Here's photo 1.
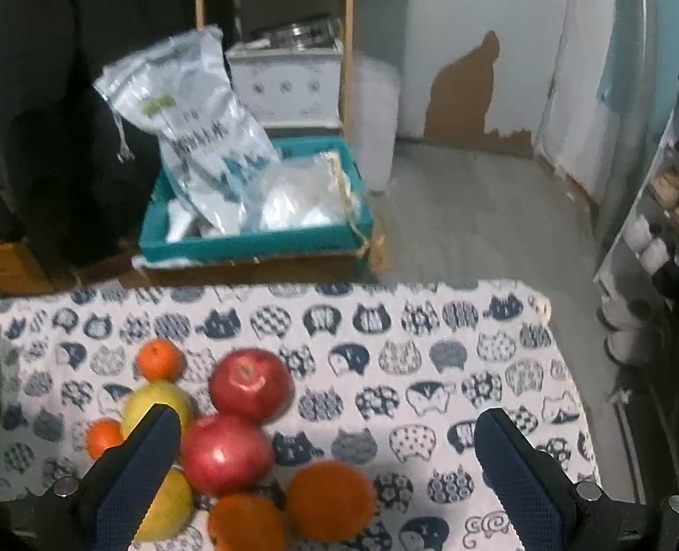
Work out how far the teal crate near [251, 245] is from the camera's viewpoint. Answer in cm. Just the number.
52.2
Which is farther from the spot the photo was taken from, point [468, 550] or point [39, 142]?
point [39, 142]
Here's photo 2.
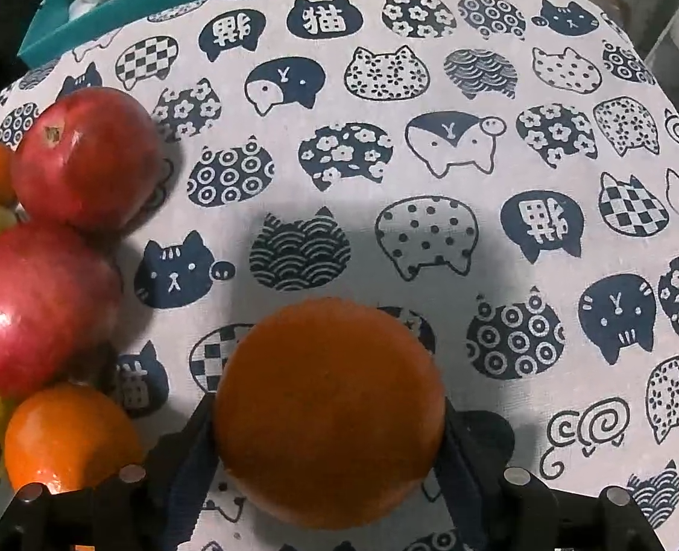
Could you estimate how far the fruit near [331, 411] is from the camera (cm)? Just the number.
7.9
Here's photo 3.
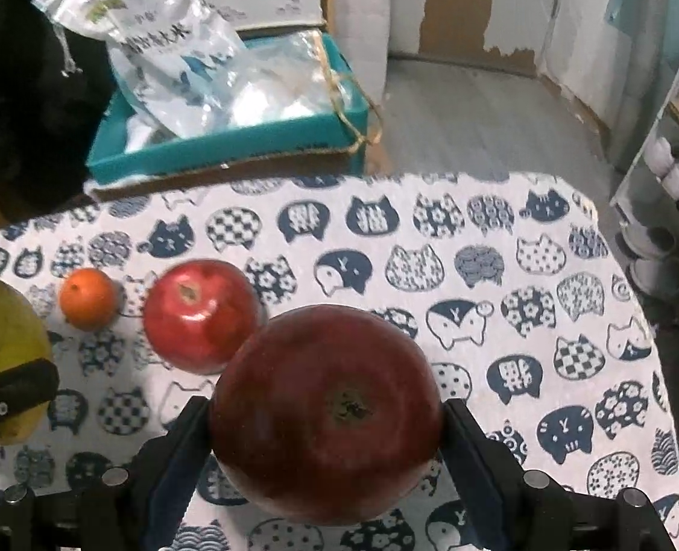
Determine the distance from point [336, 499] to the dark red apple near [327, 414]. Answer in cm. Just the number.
2.4
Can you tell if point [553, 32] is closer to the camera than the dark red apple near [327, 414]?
No.
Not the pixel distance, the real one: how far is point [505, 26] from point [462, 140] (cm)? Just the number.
78.1
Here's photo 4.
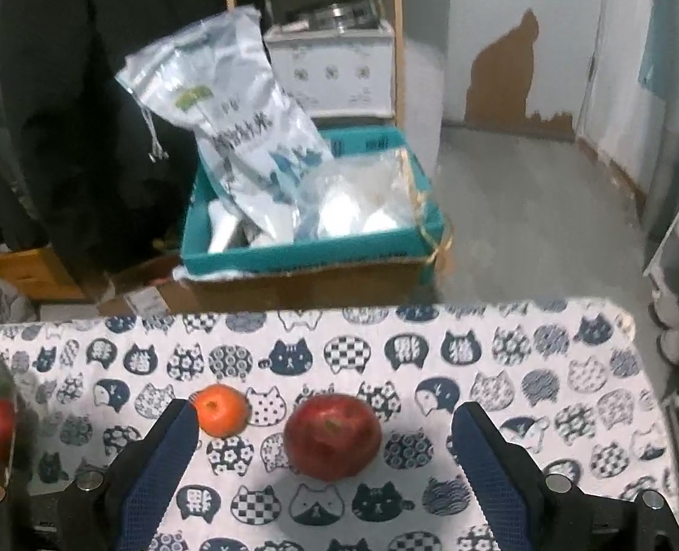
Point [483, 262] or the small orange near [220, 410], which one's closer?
small orange near [220, 410]
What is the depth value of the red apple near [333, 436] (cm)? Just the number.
23.7
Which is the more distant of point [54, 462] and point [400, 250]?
point [400, 250]
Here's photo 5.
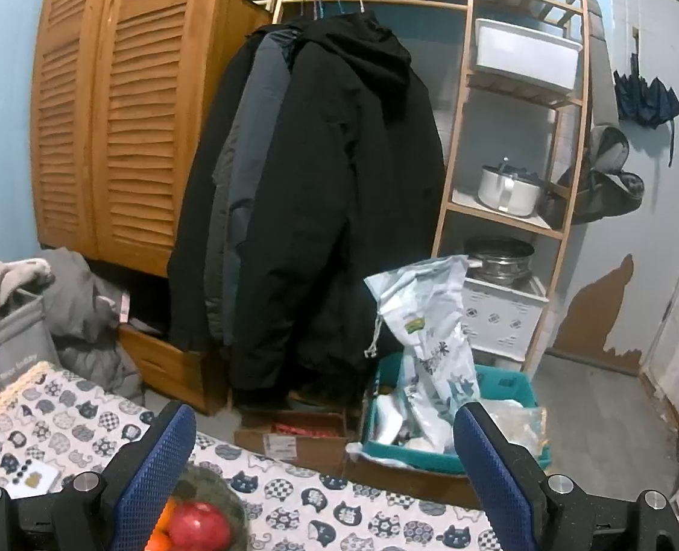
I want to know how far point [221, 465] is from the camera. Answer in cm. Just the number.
46.2
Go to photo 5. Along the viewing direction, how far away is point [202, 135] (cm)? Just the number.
69.3
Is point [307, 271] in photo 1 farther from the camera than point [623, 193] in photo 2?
Yes.
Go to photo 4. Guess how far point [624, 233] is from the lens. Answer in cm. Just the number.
101.9
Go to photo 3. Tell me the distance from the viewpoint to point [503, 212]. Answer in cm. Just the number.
28.1
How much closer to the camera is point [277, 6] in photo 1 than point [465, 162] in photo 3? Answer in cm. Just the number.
18.2
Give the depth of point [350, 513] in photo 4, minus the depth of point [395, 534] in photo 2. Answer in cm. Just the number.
13.6
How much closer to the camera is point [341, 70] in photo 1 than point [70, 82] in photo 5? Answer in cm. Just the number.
10.8
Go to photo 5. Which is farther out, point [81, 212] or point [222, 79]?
point [81, 212]
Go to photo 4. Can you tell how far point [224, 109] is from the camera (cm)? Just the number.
46.3
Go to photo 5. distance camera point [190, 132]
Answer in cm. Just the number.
70.9
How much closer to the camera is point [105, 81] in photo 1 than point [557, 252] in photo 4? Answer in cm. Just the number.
54.5
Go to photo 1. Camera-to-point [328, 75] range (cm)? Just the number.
64.9
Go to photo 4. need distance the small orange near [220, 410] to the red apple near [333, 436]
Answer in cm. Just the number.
9.5
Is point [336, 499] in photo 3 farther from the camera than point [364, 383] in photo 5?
No.
